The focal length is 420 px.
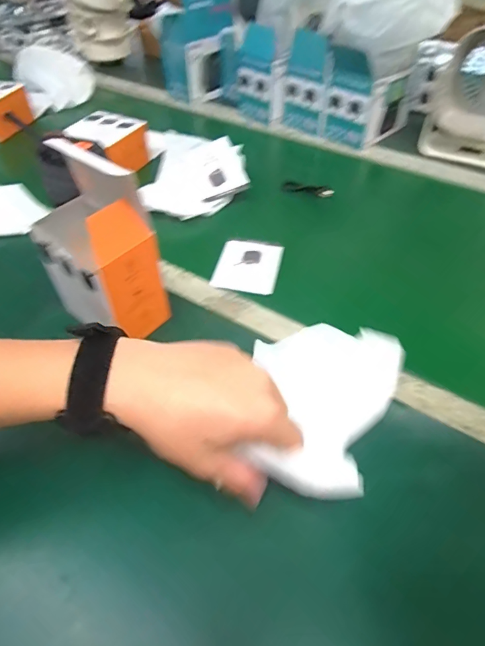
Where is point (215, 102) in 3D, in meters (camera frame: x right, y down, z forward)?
(-0.058, -0.469, 0.893)

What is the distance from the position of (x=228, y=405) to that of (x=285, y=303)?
0.553m

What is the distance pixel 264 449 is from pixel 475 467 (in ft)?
0.614

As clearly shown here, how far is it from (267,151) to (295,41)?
0.183 meters

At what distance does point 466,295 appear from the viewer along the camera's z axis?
68.9cm

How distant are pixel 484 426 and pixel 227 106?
0.796m

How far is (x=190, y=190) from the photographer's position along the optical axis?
0.602 m

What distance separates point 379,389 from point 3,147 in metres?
0.815

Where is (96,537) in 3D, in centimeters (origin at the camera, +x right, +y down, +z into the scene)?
(-13.1, 19.3, 37.7)

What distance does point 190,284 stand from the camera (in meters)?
0.489

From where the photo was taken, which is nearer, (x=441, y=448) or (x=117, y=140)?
(x=441, y=448)

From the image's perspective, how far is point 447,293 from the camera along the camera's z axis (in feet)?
2.304

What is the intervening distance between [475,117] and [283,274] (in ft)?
1.280

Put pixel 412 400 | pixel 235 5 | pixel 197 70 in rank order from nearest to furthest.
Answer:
pixel 412 400 < pixel 235 5 < pixel 197 70

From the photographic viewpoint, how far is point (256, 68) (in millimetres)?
766

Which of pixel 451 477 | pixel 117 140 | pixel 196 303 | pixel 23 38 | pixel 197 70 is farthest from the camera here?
pixel 23 38

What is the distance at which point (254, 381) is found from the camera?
255 mm

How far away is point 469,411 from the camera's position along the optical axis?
38.4 cm

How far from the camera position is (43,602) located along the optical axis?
0.360 meters

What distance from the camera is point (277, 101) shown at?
76.8cm

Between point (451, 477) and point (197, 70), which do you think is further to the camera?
point (197, 70)

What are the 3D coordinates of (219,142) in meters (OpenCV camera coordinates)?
(-0.035, -0.275, 0.642)

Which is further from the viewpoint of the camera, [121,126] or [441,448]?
[121,126]
